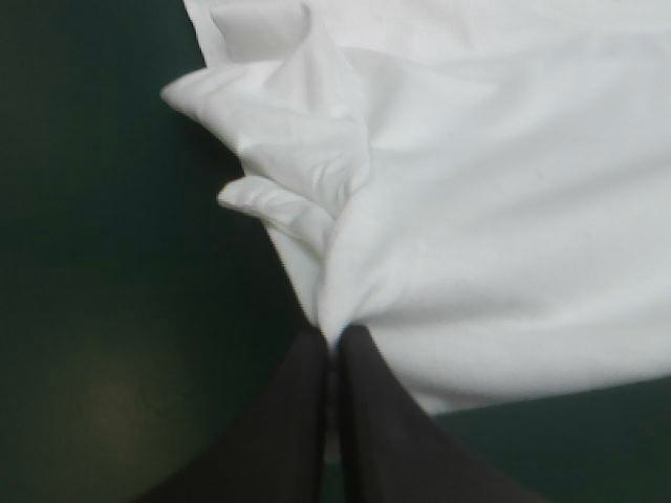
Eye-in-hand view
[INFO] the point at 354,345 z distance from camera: 10.4 cm
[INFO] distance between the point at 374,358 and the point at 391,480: 3.8 cm
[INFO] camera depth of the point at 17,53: 27.4 cm
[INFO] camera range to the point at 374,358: 9.9 cm
